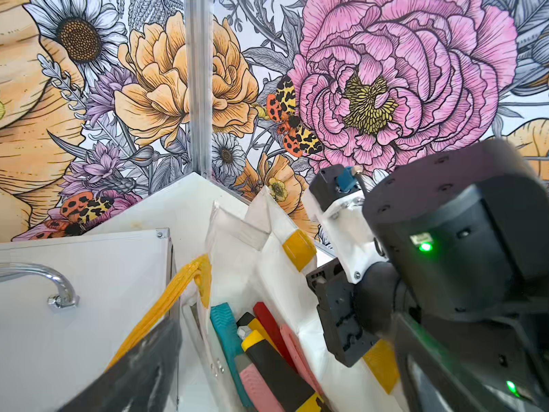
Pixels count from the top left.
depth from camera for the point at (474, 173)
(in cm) 9.0cm
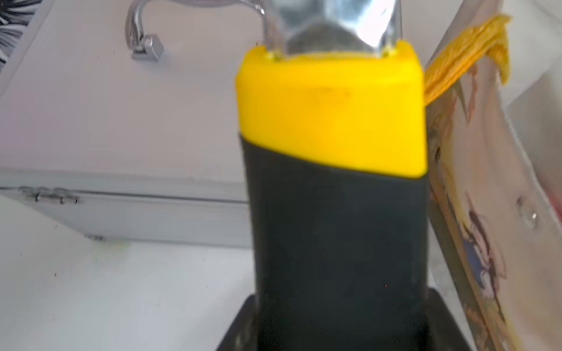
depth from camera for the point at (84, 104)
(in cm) 25.5cm
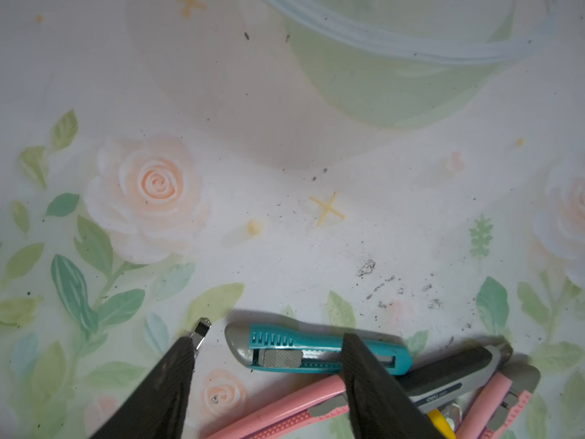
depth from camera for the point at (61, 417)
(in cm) 18.8cm
